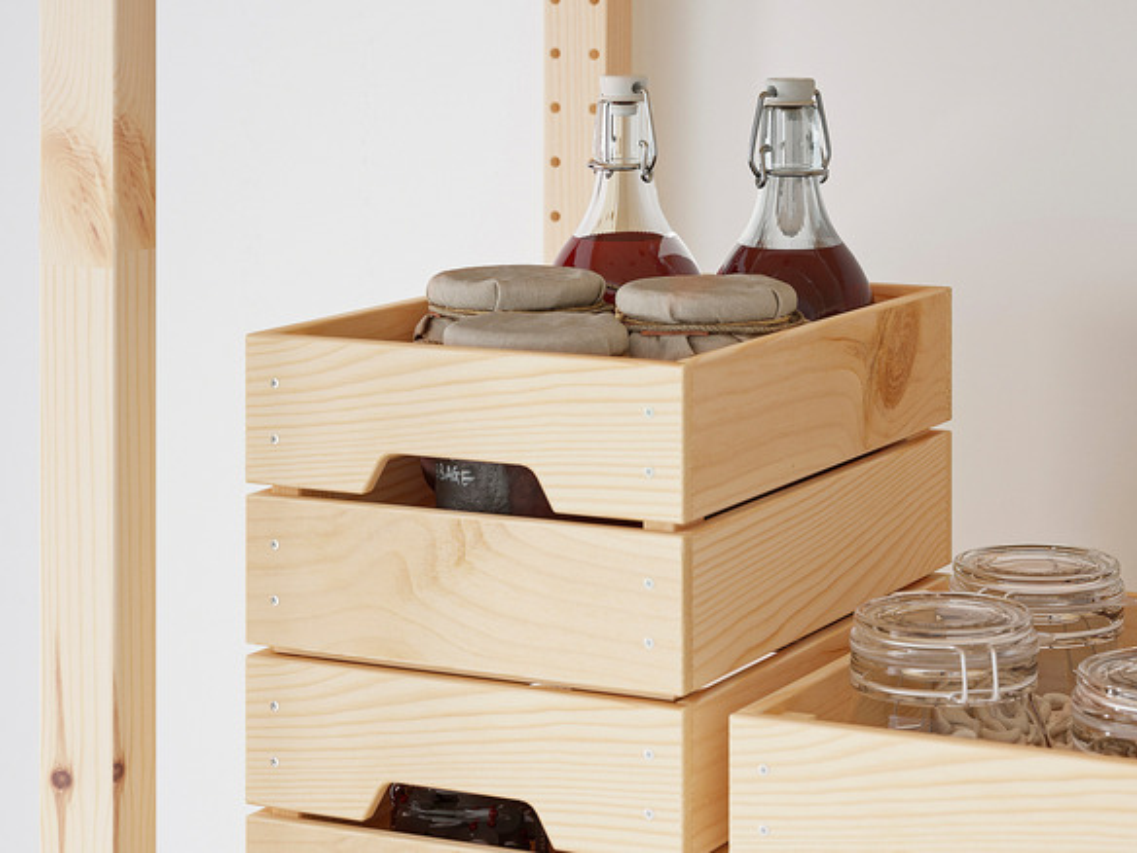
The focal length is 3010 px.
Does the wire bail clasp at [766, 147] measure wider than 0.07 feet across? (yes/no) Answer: Yes
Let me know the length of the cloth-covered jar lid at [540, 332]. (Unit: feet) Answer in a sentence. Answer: I'd guess 0.3 feet.
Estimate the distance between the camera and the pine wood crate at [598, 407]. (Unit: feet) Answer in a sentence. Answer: It's 4.5 feet away.
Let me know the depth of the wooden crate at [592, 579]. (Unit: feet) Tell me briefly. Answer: Depth: 4.5 feet.
